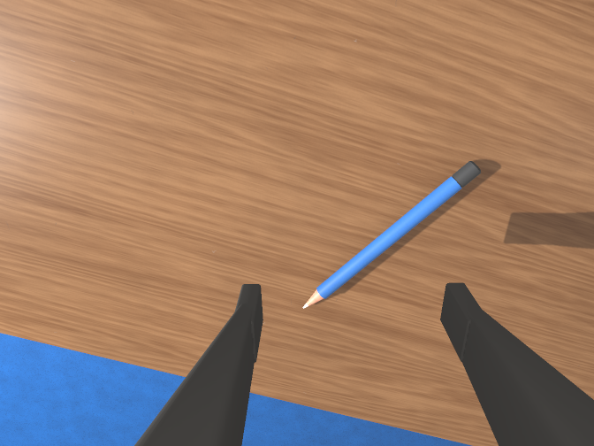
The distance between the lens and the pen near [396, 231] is 22 centimetres.
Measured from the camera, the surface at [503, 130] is 20 centimetres away.
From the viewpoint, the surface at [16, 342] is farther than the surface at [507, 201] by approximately 99 centimetres.
